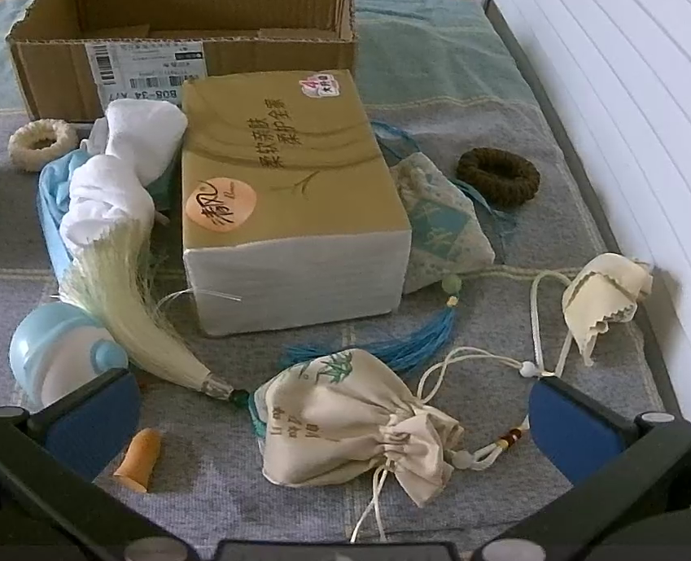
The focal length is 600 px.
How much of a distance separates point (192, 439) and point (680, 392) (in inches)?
9.46

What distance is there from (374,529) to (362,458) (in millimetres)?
32

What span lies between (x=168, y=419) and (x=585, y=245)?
0.805ft

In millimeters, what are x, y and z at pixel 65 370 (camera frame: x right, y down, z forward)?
(-111, 37, 222)

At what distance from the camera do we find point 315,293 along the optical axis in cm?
27.0

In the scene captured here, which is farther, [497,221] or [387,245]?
[497,221]

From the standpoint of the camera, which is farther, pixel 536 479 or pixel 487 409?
pixel 487 409

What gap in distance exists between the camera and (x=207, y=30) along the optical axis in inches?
18.01

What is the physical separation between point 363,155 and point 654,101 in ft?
0.57

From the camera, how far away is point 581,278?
281mm

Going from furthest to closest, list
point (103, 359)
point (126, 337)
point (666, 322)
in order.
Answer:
point (666, 322), point (126, 337), point (103, 359)

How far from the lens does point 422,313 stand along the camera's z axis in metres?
0.30

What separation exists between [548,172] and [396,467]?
0.23 m

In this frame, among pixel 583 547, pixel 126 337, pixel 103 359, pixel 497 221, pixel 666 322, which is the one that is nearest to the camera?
pixel 583 547

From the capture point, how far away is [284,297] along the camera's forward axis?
268 mm

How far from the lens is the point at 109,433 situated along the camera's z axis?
0.371 feet

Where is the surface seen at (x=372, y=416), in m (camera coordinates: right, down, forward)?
(0.010, 0.052, 0.226)

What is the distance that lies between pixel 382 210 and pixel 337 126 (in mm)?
60

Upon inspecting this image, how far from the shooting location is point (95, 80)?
351mm

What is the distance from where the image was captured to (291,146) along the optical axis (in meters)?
0.28

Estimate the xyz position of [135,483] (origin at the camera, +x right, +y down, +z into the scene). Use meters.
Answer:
(-0.083, 0.082, 0.224)

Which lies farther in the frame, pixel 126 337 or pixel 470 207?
pixel 470 207

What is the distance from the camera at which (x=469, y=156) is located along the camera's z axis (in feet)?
1.14
